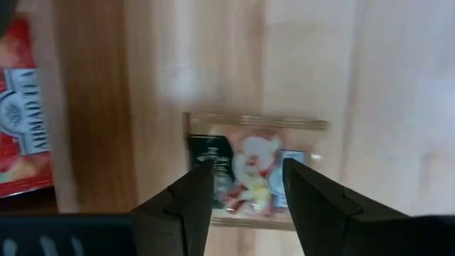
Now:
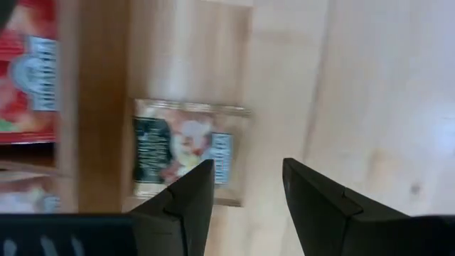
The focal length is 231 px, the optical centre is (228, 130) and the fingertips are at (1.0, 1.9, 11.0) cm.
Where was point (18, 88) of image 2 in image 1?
[5, 133]
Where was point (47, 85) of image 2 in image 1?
[36, 123]
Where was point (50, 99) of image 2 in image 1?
[41, 138]
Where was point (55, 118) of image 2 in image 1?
[51, 159]
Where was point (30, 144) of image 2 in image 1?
[25, 193]
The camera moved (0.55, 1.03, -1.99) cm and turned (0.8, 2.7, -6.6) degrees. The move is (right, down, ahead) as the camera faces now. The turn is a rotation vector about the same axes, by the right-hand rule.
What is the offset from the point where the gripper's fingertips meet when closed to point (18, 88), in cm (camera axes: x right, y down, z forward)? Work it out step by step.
Match in image 1: (5, 133)
Lens distortion: small
With the camera's turn undone = (5, 133) rotated by (-0.8, -2.7, 6.6) degrees = (-16, 109)
Parallax in x = -16 - 18 = -34 px
Pixels from centre = -16 - 228 = -244 px
Depth = (focal length · move right - pixels from centre · move ahead) / parallax = (231 · 0.55 - (-244) · (-1.99)) / (-34) = (127.05 - 485.56) / (-34) = -358.51 / (-34) = 10.5 cm
Right of the camera ≈ -9.7 cm
Down from the camera ≈ -1.9 cm
From the fingertips = (right, down, depth) - fingertips = (-9.7, -1.9, 10.5) - (1.0, 1.9, 11.0) = (-10.7, -3.8, -0.5) cm
Would closing now pinch that exact spot? no
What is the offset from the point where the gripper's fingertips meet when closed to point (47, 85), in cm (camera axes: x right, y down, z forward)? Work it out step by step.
Match in image 1: (36, 123)
Lens distortion: small
With the camera's turn undone = (36, 123) rotated by (-0.8, -2.7, 6.6) degrees = (19, 102)
Parallax in x = 19 - 47 = -28 px
Pixels from centre = 19 - 228 = -209 px
Depth = (focal length · move right - pixels from centre · move ahead) / parallax = (231 · 0.55 - (-209) · (-1.99)) / (-28) = (127.05 - 415.91) / (-28) = -288.86 / (-28) = 10.3 cm
Right of the camera = (x - centre x) · depth / focal length = (47 - 228) · 10.3 / 231 = -8.1 cm
Down from the camera = (y - centre y) · depth / focal length = (85 - 130) · 10.3 / 231 = -2.0 cm
From the fingertips = (right, down, depth) - fingertips = (-8.1, -2.0, 10.3) - (1.0, 1.9, 11.0) = (-9.1, -3.9, -0.7) cm
Would closing now pinch that exact spot? no
